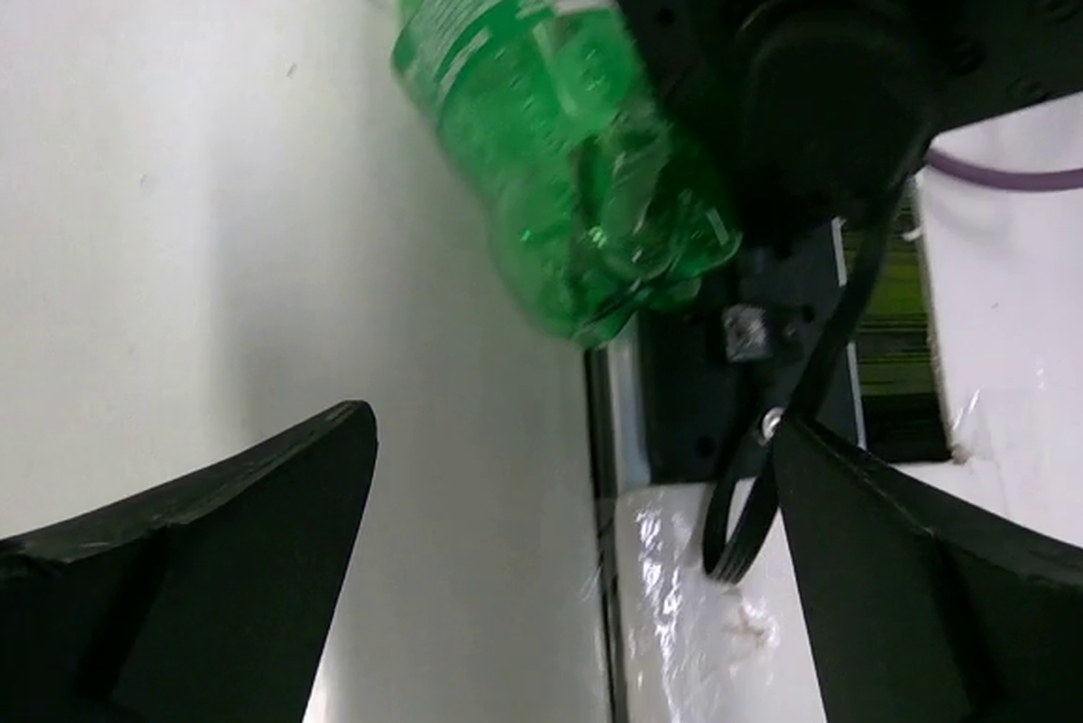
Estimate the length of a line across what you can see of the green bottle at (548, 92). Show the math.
Actual size ≈ 5.5 cm
Edge pixels: (444, 146), (633, 49)
Size in pixels = √((633 − 444)² + (146 − 49)²) = 212 px
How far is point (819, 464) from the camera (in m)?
0.121
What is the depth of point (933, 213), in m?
0.275
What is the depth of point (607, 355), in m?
0.227
